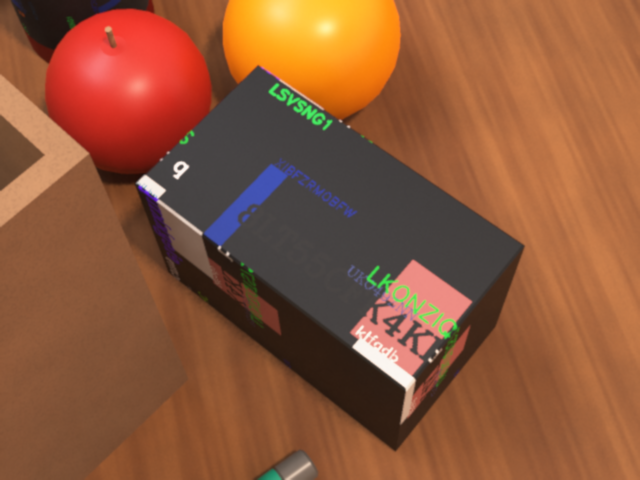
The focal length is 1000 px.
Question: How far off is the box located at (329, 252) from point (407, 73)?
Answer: Around 0.151 meters

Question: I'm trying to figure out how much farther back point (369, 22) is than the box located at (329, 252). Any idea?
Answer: Around 0.062 meters

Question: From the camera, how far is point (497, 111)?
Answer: Around 0.446 meters

